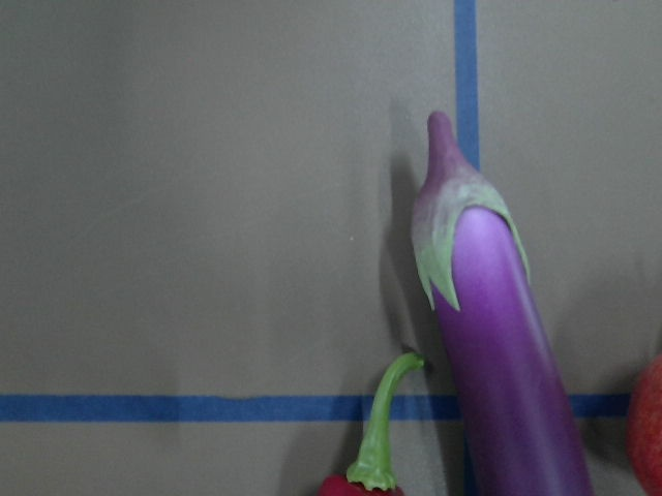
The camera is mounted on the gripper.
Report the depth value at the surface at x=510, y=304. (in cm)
16.8 cm
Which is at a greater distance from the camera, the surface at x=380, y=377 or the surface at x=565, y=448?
The surface at x=380, y=377
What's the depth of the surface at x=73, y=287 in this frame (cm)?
18.2 cm
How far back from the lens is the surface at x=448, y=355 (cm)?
17.9 cm
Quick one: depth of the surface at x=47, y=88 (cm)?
18.7 cm
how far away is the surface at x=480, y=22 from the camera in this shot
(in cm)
21.1 cm
